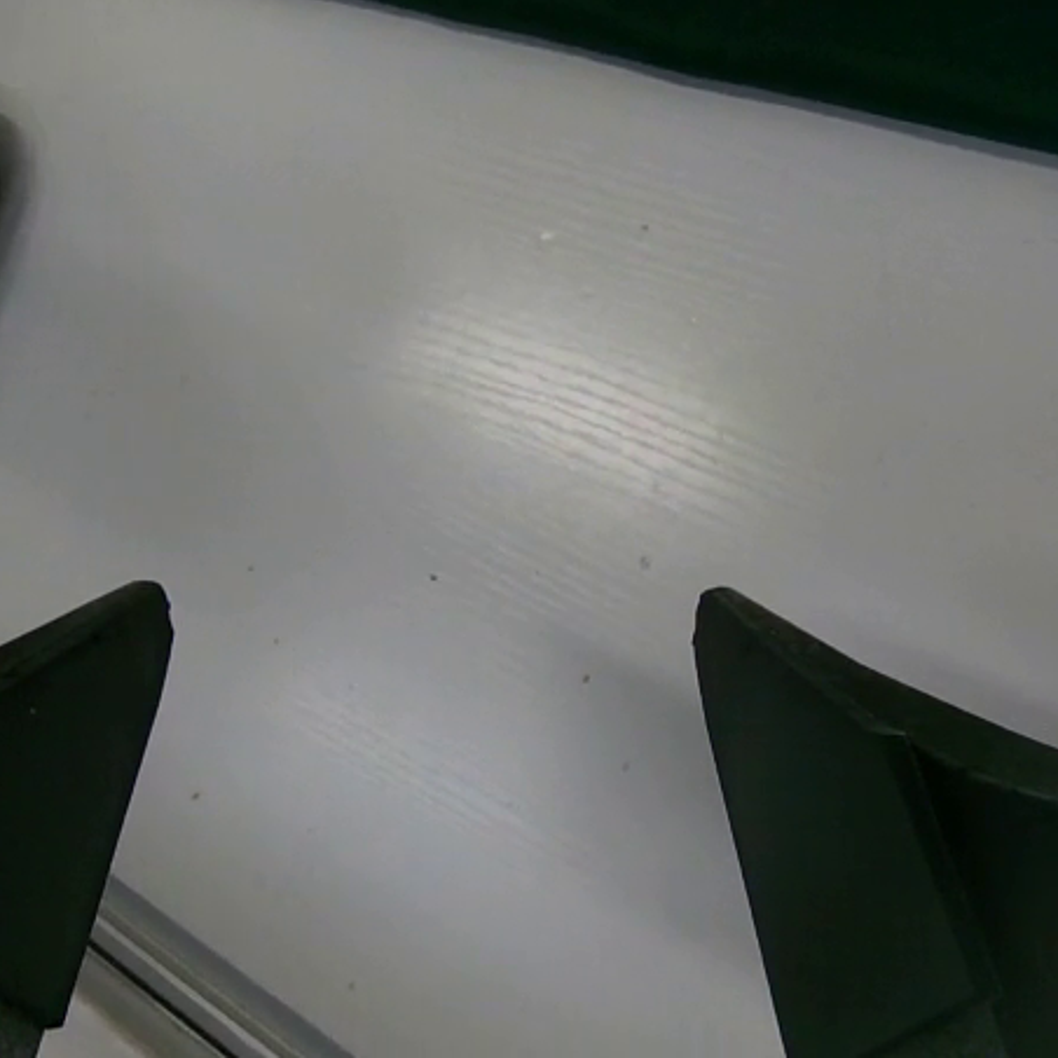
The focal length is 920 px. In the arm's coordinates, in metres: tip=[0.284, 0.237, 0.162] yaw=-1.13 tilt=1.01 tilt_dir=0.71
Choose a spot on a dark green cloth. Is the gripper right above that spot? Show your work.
Dark green cloth: pixel (1042, 40)
Going straight down, the gripper lands at: (633, 589)
Offset right in the image ~ 0.113 m
Offset up in the image ~ 0.144 m
Image right, in the arm's axes = (cos(yaw), sin(yaw)) = (cos(-1.13), sin(-1.13)) = (0.427, -0.904)
Image up, in the arm's axes = (-sin(yaw), cos(yaw)) = (0.904, 0.427)
Move = offset right * image right + offset up * image up = 0.113 * (0.427, -0.904) + 0.144 * (0.904, 0.427) = (0.178, -0.041) m
Target = tip + move = (0.284, 0.237) + (0.178, -0.041) = (0.462, 0.196) m
Length of the move = sqrt(0.178**2 + (-0.041)**2) = 0.183 m
Lined up (within 0.02 m)? 0.183 >= 0.02, so no
